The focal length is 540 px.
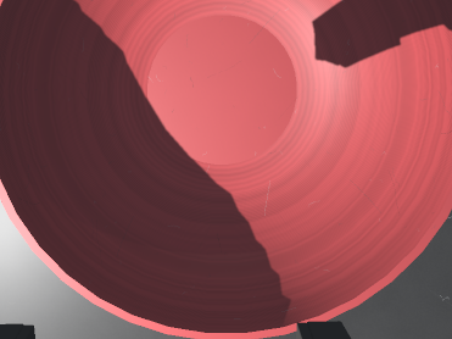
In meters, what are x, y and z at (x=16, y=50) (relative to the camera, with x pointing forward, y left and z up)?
(0.178, 0.071, 0.040)

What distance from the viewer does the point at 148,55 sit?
222 mm

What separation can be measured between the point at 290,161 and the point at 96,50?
0.093 metres

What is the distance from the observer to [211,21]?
21.9cm

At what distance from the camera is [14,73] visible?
0.594 ft

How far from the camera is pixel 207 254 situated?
0.730 feet

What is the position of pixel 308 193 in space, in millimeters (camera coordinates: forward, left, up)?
(228, -34, -10)

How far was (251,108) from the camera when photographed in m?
0.230

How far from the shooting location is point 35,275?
0.824 feet

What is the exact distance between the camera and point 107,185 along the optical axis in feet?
0.719

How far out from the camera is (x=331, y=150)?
22.7 centimetres

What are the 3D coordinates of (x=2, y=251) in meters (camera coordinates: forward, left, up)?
(0.248, 0.104, -0.038)

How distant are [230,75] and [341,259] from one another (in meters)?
0.086

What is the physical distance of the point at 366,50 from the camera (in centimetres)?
21.0
